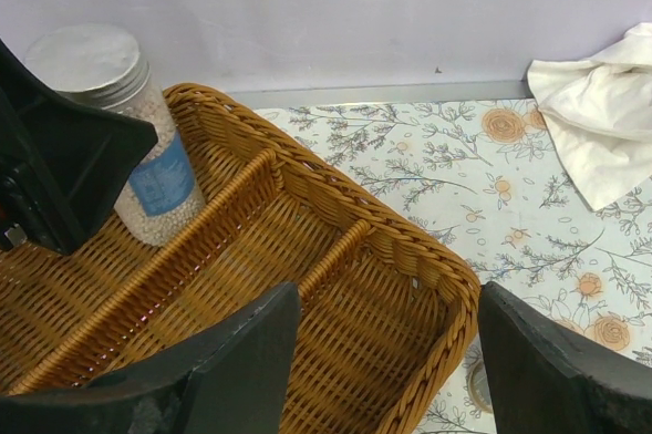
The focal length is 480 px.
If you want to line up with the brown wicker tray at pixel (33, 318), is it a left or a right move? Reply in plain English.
With respect to the fingers, the brown wicker tray at pixel (33, 318) is located on the left.
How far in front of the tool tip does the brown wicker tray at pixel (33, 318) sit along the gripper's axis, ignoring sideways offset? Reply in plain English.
The gripper's remaining advance to be level with the brown wicker tray at pixel (33, 318) is 9 centimeters.
